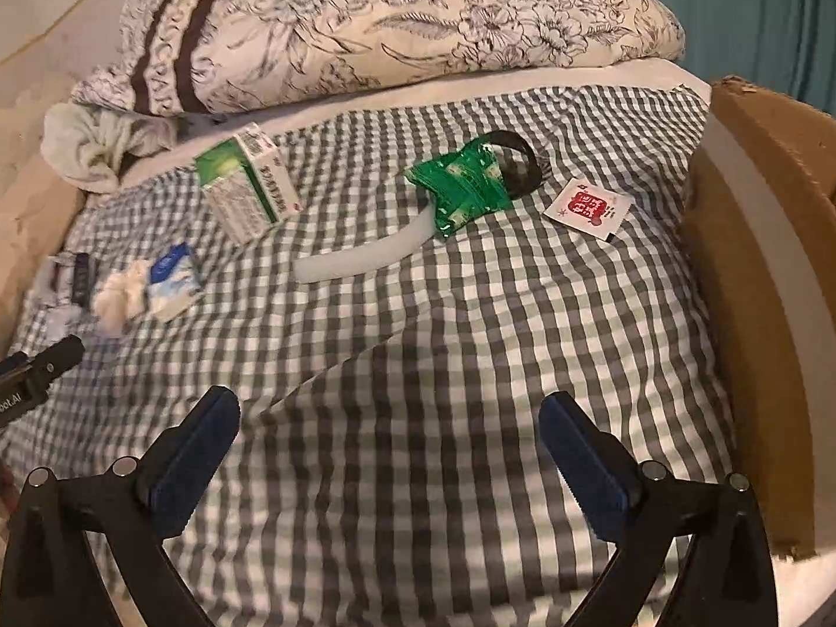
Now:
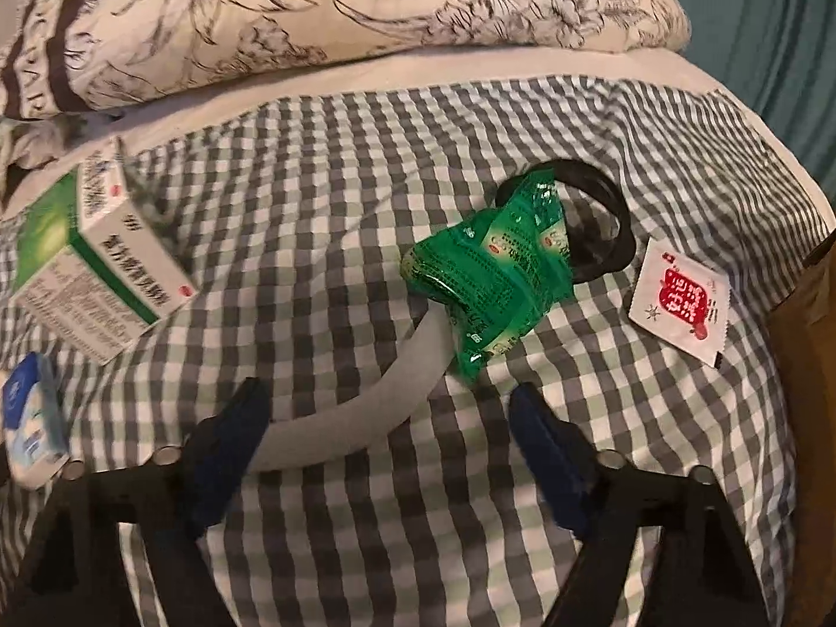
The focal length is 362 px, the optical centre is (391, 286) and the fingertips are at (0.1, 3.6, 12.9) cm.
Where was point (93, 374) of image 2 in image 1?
[228, 252]
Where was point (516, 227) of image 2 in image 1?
[466, 163]
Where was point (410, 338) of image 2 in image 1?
[416, 222]
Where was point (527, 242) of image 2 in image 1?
[472, 170]
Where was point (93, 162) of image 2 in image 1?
[246, 134]
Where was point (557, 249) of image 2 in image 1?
[495, 177]
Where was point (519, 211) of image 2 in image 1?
[468, 156]
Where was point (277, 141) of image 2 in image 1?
[349, 136]
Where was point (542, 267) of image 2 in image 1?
[485, 185]
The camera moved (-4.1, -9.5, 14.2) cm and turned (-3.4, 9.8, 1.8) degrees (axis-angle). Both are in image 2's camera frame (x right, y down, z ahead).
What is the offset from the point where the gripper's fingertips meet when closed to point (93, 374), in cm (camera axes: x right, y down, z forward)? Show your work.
In image 1: (228, 252)
Lens distortion: too large to triangulate
Estimated depth ≈ 15.4 cm
Right of the camera ≈ -17.4 cm
Down from the camera ≈ 5.2 cm
From the fingertips = (right, down, depth) - fingertips = (-17.4, 5.2, 15.4) - (0.1, 3.6, 12.9) = (-17.5, 1.6, 2.5) cm
Between the fingers? no
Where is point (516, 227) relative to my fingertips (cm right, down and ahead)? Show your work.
In image 1: (466, 163)
Lens distortion: small
Without the rotation = (466, 163) rotated by (3.4, -9.8, -1.8) degrees = (400, 140)
Parallax in x = 400 - 516 = -116 px
Pixels from centre = 400 - 391 = 9 px
Depth = (focal length × move right - pixels from centre × move ahead) / parallax = (362 × (-4.1) - 9 × 14.2) / (-116) = (-1484.2 - 127.8) / (-116) = -1612 / (-116) = 13.9 cm
Right of the camera ≈ 5.1 cm
Down from the camera ≈ -2.4 cm
From the fingertips = (right, down, depth) - fingertips = (5.1, -2.4, 13.9) - (0.1, 3.6, 12.9) = (5.0, -6.0, 1.0) cm
Between the fingers? no
